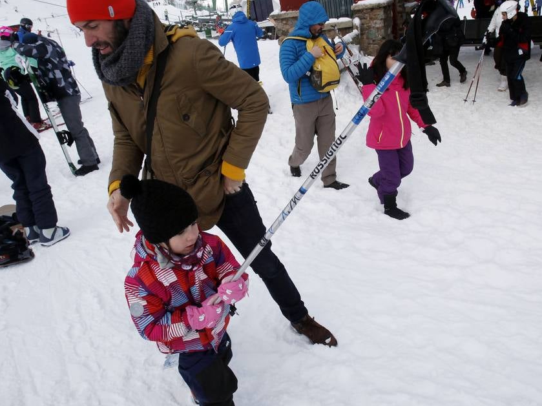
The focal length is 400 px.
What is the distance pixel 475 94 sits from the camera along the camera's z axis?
26.4 feet

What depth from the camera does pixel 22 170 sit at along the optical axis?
13.5 ft

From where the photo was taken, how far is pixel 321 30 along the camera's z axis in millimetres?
4912

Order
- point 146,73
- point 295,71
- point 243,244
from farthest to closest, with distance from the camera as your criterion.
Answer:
point 295,71 > point 243,244 > point 146,73

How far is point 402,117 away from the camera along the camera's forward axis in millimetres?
4217

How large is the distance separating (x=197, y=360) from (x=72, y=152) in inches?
243

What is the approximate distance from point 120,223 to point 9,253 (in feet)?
9.06

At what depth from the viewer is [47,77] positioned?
17.7 feet

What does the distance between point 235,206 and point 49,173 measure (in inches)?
202

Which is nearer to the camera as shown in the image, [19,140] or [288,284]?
[288,284]

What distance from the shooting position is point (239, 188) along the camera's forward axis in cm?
232

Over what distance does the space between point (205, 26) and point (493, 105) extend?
27.4 metres

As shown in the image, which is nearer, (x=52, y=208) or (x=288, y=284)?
(x=288, y=284)

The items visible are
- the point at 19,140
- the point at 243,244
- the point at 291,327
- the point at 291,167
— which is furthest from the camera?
the point at 291,167

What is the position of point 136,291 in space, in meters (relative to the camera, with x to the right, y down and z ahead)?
(-0.66, 0.43, 1.92)

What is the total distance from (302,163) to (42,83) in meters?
3.82

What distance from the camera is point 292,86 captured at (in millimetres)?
4958

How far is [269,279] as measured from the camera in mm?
2639

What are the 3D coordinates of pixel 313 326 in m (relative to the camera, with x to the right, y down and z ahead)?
(0.30, 0.88, 2.88)

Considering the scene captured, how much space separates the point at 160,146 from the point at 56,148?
247 inches

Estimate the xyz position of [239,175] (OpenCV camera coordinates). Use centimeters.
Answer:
(-17, -15, 217)

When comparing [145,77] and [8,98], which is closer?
[145,77]

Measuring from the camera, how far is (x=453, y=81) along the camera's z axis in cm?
926
